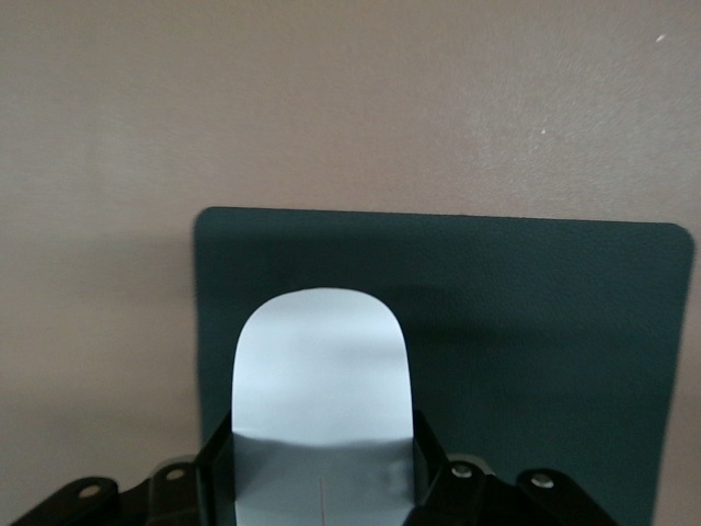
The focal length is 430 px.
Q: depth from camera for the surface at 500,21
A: 6.3 inches
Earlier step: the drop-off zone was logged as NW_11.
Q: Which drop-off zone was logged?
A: Zone NW_11
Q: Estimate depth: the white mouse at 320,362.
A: 5.5 inches
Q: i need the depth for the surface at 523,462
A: 7.4 inches
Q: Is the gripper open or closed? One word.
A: Open
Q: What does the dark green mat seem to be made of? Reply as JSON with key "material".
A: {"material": "leather-like material"}
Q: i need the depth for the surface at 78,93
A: 7.4 inches
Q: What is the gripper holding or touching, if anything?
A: A white computer mouse is between its black fingers, though a firm grip isn't clear.
